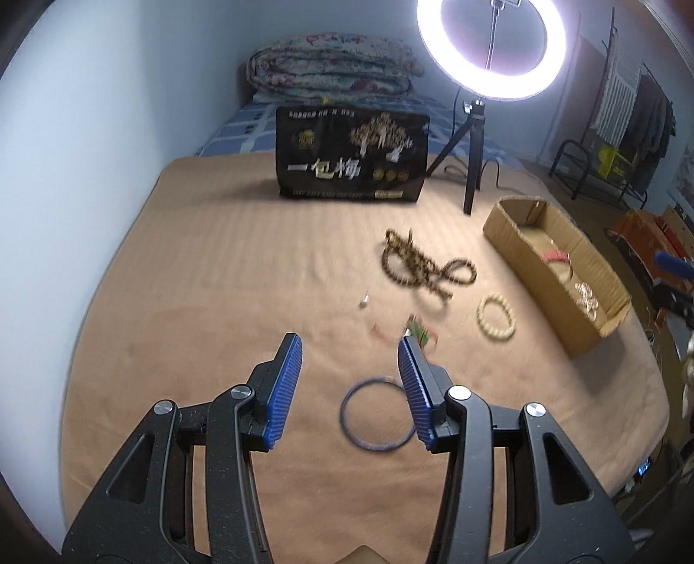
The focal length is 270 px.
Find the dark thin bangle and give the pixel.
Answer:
[376,415]

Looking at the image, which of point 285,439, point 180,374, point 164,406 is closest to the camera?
point 164,406

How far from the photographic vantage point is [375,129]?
359 mm

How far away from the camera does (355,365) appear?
247 mm

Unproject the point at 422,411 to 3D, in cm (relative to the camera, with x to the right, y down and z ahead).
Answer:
(2.4, 4.5, 7.6)

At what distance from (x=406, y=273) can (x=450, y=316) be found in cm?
7.7

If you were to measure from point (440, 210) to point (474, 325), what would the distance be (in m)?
0.227

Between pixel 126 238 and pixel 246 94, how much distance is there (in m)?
0.980

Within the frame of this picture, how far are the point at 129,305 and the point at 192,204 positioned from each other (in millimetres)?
212

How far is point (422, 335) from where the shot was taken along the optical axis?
27.1cm

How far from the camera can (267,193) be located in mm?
424

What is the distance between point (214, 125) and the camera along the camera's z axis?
69.1 cm

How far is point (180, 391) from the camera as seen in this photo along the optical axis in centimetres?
20.6

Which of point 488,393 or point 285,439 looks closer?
point 285,439

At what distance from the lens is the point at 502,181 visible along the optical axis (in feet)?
1.817

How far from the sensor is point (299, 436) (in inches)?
7.78

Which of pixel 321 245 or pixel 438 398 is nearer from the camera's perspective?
pixel 438 398

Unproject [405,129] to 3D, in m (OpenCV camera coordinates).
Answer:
(0.090, -0.224, 0.363)
